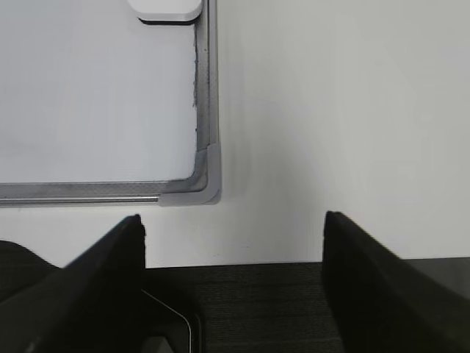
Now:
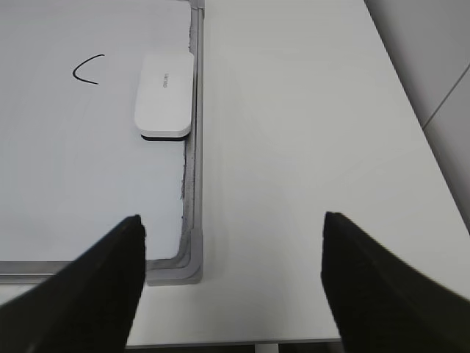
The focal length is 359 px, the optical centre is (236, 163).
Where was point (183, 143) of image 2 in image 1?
[192, 27]
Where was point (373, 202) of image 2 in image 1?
[425, 109]
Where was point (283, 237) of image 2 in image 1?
[312, 153]
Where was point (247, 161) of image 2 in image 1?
[274, 54]
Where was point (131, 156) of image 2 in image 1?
[128, 47]
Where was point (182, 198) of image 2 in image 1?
[195, 105]
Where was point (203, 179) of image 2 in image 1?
[219, 78]
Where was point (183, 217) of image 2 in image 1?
[197, 130]
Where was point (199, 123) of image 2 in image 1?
[212, 1]
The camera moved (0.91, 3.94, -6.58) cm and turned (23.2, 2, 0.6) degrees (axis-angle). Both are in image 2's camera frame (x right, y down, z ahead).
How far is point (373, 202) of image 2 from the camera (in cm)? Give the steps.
In image 1: (425, 109)
Lens distortion: small
Corrected for the turn = (425, 109) rotated by (-23.2, -2, -0.6) degrees = (413, 255)
Parallax in y = 255 − 202 = 53 px
Pixels from centre = 255 − 163 = 92 px
Depth = (focal length × move down − pixels from centre × move ahead) / parallax = (359 × 3.94 − 92 × (-6.58)) / 53 = (1414.46 − (-605.36)) / 53 = 2019.82 / 53 = 38.1 cm
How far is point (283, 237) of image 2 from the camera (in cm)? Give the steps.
In image 1: (312, 153)
Lens distortion: small
Corrected for the turn = (312, 153) rotated by (-23.2, -2, -0.6) degrees = (305, 304)
Parallax in y = 304 − 237 = 67 px
Pixels from centre = 304 − 163 = 141 px
Depth = (focal length × move down − pixels from centre × move ahead) / parallax = (359 × 3.94 − 141 × (-6.58)) / 67 = (1414.46 − (-927.78)) / 67 = 2342.24 / 67 = 35.0 cm
